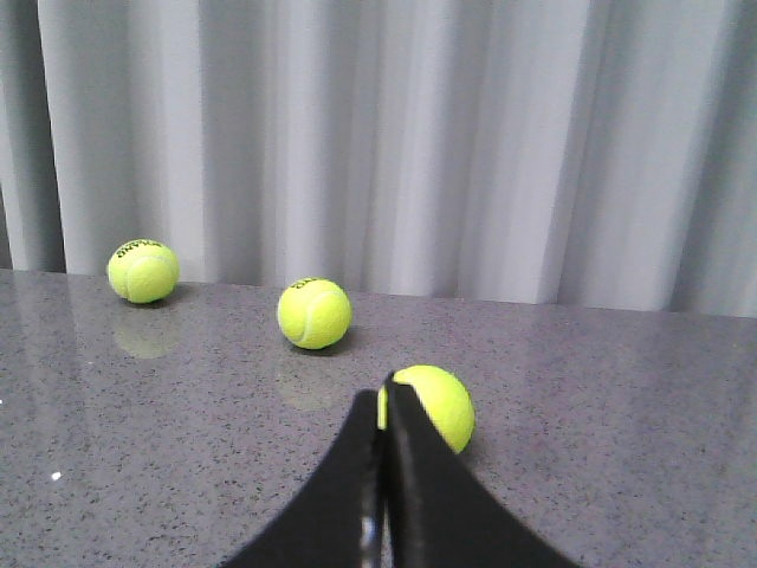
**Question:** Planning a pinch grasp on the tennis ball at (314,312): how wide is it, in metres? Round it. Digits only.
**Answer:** 0.07

